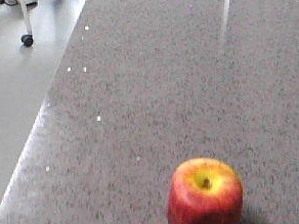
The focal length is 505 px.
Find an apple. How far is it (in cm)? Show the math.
Pixel: (206, 203)
Endpoints: (167, 205), (242, 205)
Apparent size = 242 − 167 = 75 px
Actual size ≈ 6.3 cm
Depth = focal length × actual size ÷ apparent size = 505 × 6.3 ÷ 75 = 42.4 cm
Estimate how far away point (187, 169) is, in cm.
44.4
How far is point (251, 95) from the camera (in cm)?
64.8
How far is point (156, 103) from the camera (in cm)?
63.4
